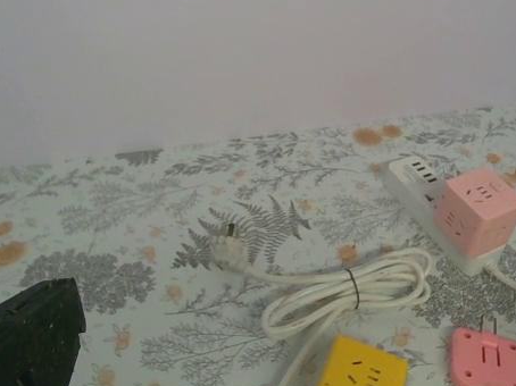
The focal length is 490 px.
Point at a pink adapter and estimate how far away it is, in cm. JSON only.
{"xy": [482, 206], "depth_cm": 47.1}
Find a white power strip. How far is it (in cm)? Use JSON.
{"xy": [412, 181], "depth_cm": 58.5}
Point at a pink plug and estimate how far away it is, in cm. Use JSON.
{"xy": [489, 357], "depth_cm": 42.8}
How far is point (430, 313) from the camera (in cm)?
47.6
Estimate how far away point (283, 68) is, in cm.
62.7
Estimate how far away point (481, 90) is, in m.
0.748
